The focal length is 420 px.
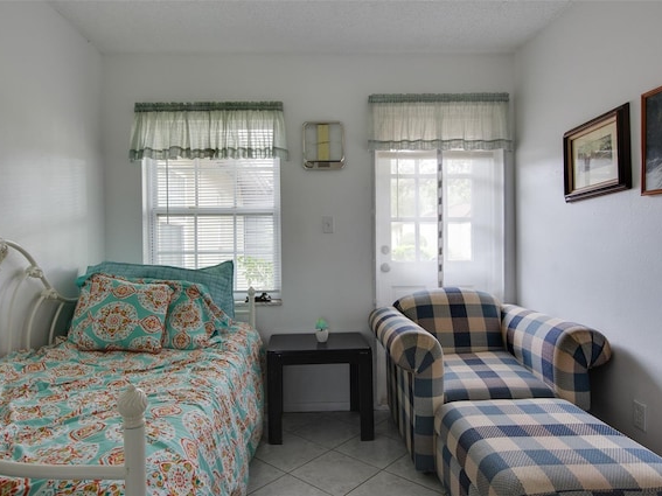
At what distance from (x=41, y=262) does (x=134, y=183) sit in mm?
837

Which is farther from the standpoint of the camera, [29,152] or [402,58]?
[402,58]

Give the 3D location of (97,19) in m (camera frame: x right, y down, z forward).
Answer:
(-1.32, -1.29, 2.39)

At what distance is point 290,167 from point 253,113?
16.4 inches

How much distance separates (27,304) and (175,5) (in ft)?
5.62

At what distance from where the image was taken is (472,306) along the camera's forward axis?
2572mm

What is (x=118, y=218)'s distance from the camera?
2814mm

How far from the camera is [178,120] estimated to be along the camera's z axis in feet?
9.02

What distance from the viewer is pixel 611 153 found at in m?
1.94

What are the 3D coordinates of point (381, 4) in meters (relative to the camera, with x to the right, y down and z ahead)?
(0.27, -1.31, 2.23)

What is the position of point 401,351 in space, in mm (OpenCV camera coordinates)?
(323, 478, 1911)

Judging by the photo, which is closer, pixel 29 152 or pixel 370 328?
pixel 29 152

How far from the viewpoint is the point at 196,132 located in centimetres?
276

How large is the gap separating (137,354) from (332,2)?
6.72 ft

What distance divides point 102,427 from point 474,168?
8.39 feet

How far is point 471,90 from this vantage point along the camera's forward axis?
2.83 meters

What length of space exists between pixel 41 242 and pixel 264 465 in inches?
63.6

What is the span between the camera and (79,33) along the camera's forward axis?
2539 millimetres

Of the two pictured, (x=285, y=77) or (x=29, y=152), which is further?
(x=285, y=77)

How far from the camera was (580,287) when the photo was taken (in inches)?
85.8

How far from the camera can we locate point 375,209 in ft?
9.15
